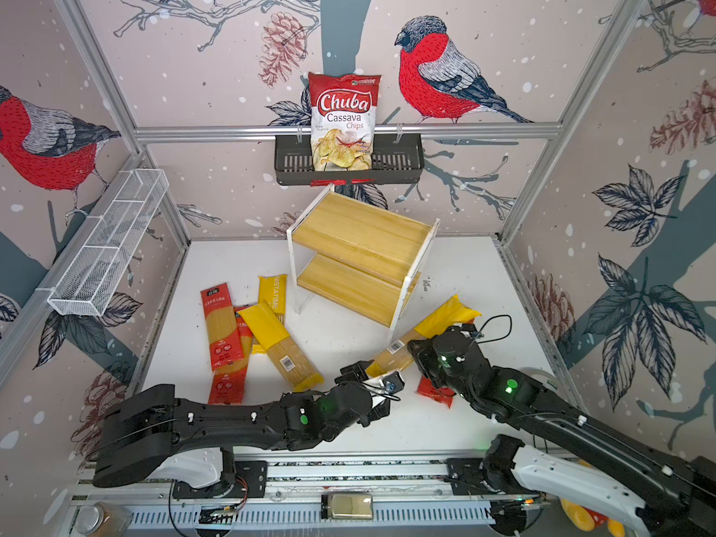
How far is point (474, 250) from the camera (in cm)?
121.5
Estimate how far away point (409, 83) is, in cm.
88.7
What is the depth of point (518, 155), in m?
1.028
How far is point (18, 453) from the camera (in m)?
0.616
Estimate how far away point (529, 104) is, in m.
0.903
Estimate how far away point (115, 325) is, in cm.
89.4
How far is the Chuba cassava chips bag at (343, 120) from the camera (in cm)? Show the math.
True span ≈ 17.1 cm
Edge pixels: (310, 120), (376, 120)
Span in pixels = 376 - 310 = 66 px
Focal length ≈ 340 px
Depth = focal length × true span / span in pixels = 340 × 17.1 / 66 = 88.1 cm
